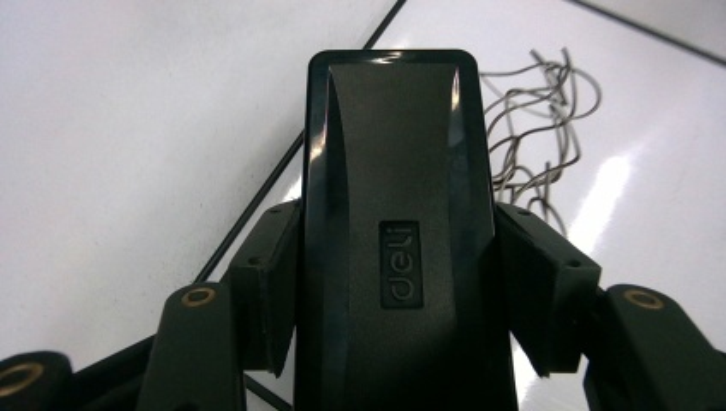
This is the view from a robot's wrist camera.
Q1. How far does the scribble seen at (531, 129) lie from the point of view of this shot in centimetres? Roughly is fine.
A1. 15 centimetres

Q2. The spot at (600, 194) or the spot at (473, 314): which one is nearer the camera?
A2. the spot at (473, 314)

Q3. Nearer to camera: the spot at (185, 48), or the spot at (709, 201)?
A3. the spot at (709, 201)

